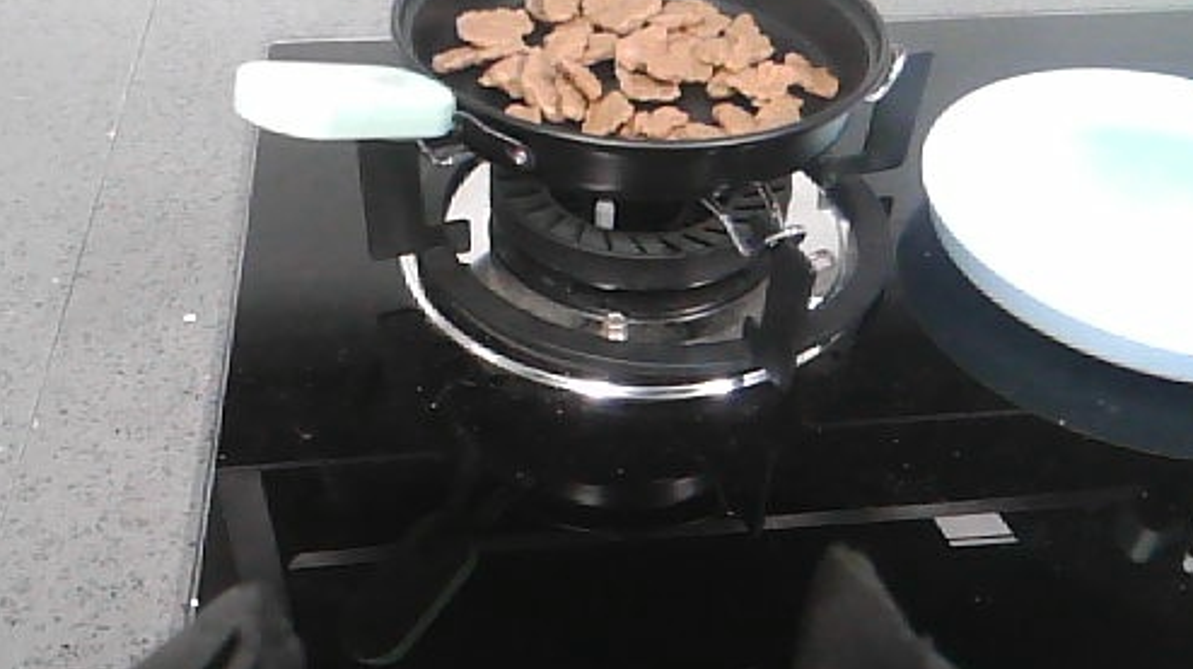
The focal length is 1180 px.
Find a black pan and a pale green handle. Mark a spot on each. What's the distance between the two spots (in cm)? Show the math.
Black pan: pixel (815, 15), depth ≈ 43.0 cm
Pale green handle: pixel (298, 100), depth ≈ 29.2 cm
Gap in the image plane ≈ 16.9 cm
Depth gap = 43.0 − 29.2 = 13.8 cm
Distance = √(gap in the image plane² + depth gap²) = √(16.9² + 13.8²) = 21.8 cm
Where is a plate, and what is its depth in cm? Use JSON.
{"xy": [1153, 216], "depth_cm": 47.1}
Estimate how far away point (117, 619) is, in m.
0.33
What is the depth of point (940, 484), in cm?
37.0
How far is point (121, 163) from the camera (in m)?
0.50
